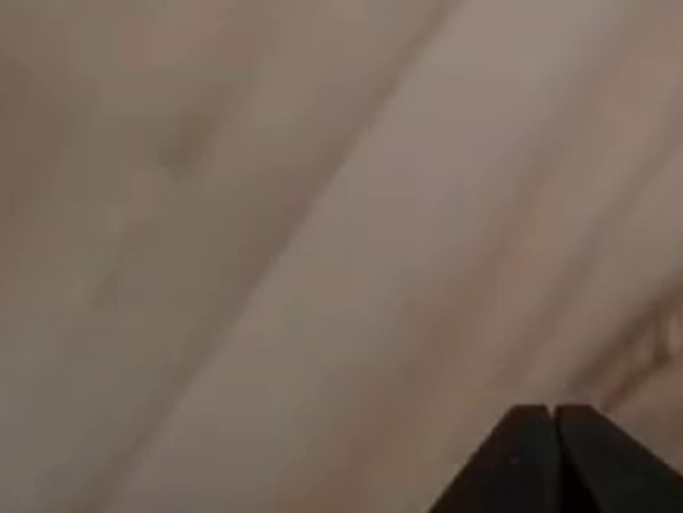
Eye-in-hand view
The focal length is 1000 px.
Q1. What's the z-distance of the spot at (x=140, y=112) from the camera? Measure in millimetres. A rough figure will do.
A1. 153

Q2. How far is the spot at (x=647, y=366) located from the spot at (x=140, y=112)? Measure in millimetres. A rough figure will do.
A2. 104

Q3. Which is the more faraway one, the spot at (x=588, y=418) or the spot at (x=647, y=366)?
A3. spot at (x=647, y=366)

Q4. From this vantage point, how far off is the spot at (x=356, y=471)? Measure in millimetres. A rough figure will do.
A4. 174

